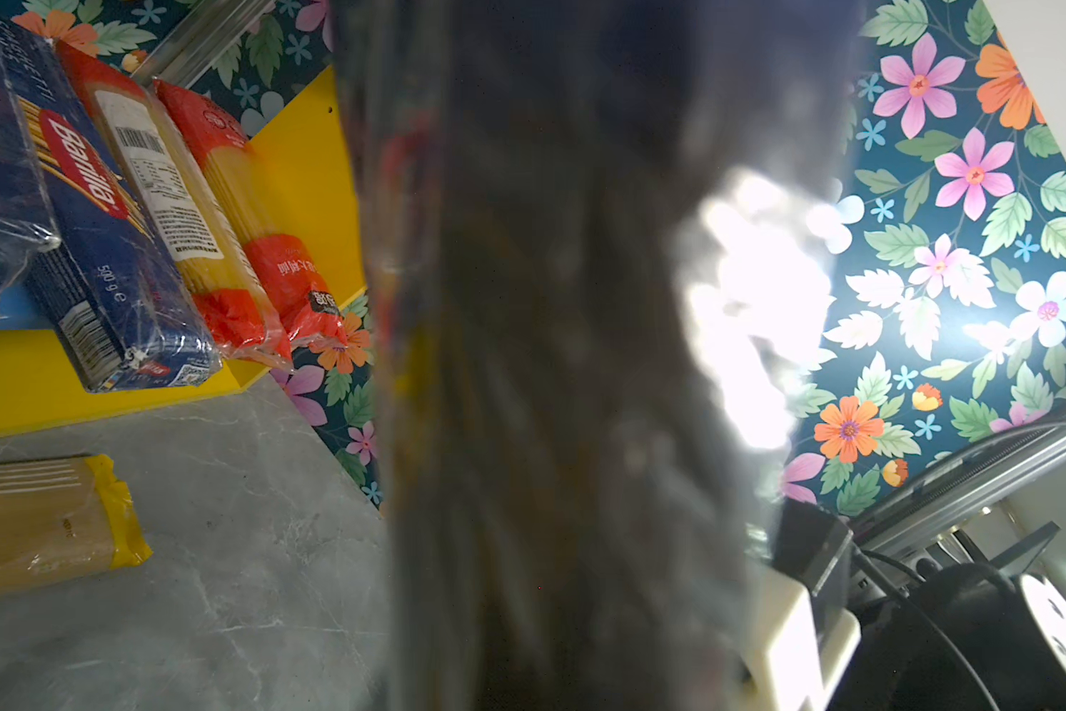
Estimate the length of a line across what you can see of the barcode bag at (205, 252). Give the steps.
Actual size ≈ 27.5 cm
Edge pixels: (99, 61), (266, 363)
Size in pixels = √((266 - 99)² + (363 - 61)²) = 345 px
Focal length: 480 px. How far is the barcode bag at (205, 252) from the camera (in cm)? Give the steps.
Distance = focal length × actual size / size in pixels = 480 × 27.5 / 345 = 38.3 cm
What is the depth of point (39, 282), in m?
0.265
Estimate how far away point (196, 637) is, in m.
0.382
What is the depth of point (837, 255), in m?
0.614
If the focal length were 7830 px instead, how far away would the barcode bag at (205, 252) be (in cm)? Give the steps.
Distance = focal length × actual size / size in pixels = 7830 × 27.5 / 345 = 624.1 cm
